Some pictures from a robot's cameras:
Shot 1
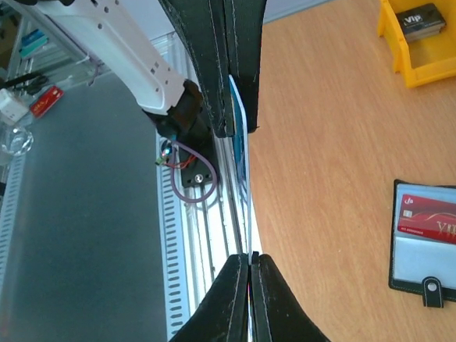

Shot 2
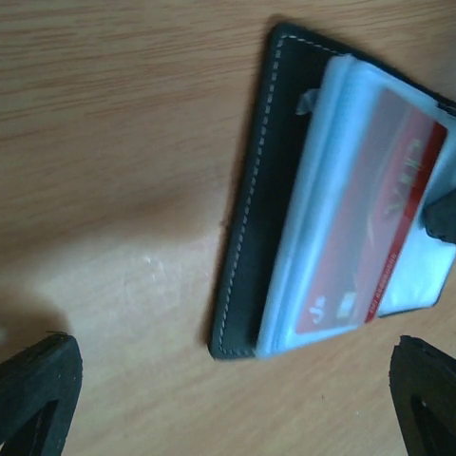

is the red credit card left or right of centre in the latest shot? right
